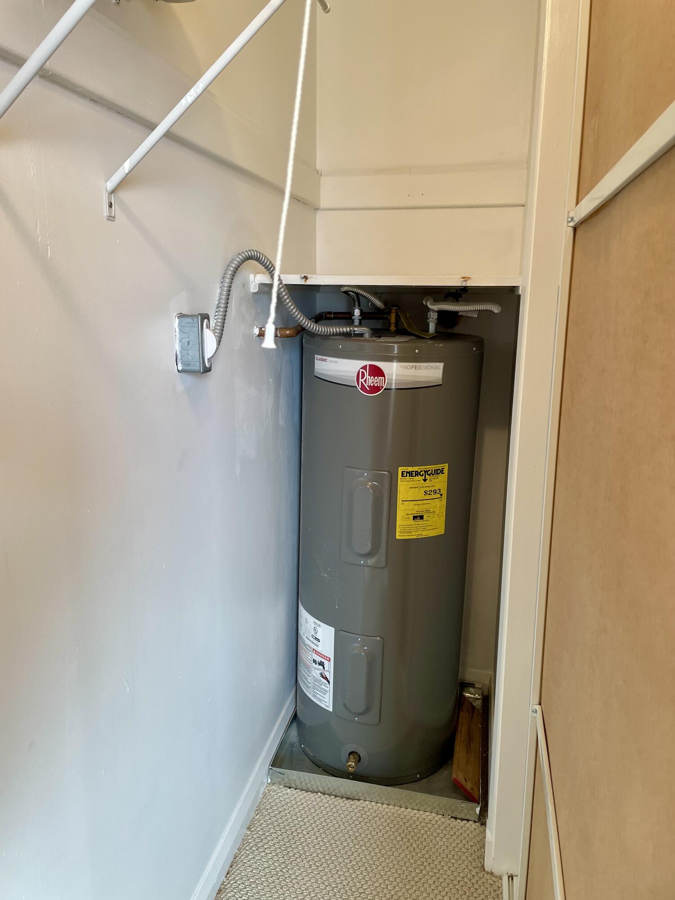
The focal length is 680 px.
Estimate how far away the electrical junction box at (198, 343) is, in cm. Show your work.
Edge pixels: (195, 314), (195, 373)
Physical size: about 10.7 cm
Apparent size = 373 - 314 = 59 px
Distance = focal length * physical size / apparent size = 680 * 10.7 / 59 = 123.3 cm
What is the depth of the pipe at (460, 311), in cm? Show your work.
Edge pixels: (427, 317), (500, 306)
Physical size: about 19.9 cm
Apparent size = sqrt((500 - 427)^2 + (317 - 306)^2) = 74 px
Distance = focal length * physical size / apparent size = 680 * 19.9 / 74 = 182.9 cm
